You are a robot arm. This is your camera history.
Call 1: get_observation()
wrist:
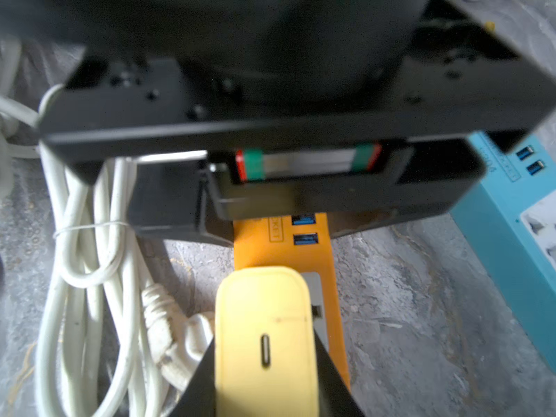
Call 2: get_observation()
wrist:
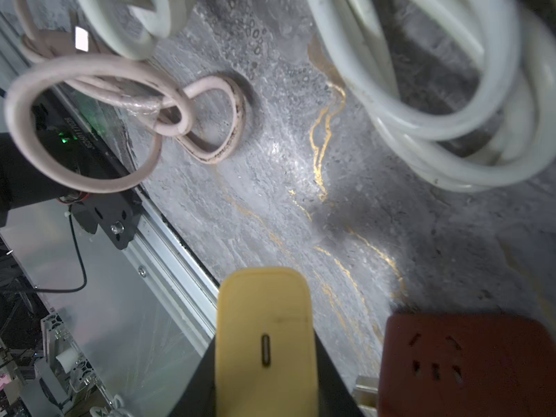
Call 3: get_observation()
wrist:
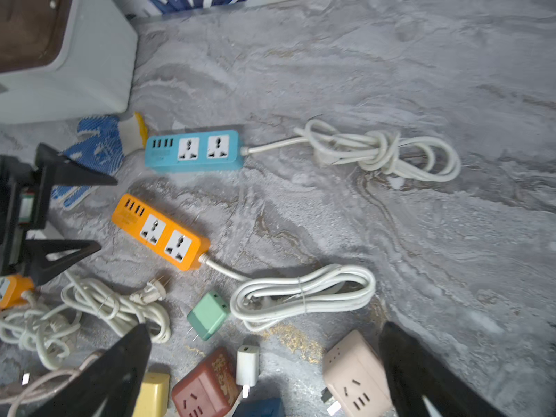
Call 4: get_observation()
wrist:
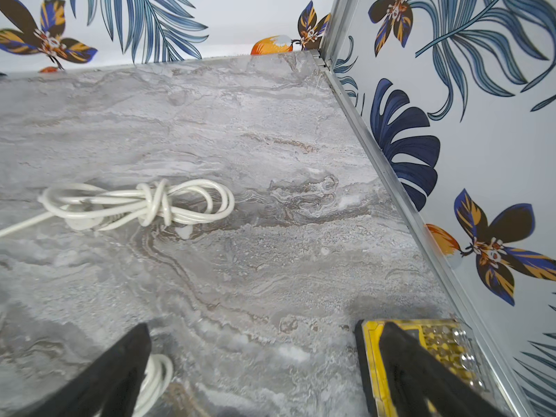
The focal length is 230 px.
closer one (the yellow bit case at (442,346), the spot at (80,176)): The yellow bit case at (442,346).
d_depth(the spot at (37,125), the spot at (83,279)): 8 centimeters.
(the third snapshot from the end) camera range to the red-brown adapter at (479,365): 9 centimeters.
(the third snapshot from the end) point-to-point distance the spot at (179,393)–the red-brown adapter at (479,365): 32 centimeters.
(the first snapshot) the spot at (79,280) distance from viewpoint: 11 centimeters.
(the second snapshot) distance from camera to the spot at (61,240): 34 centimeters.
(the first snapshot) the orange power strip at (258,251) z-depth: 10 centimeters.
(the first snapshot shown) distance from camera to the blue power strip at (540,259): 14 centimeters.
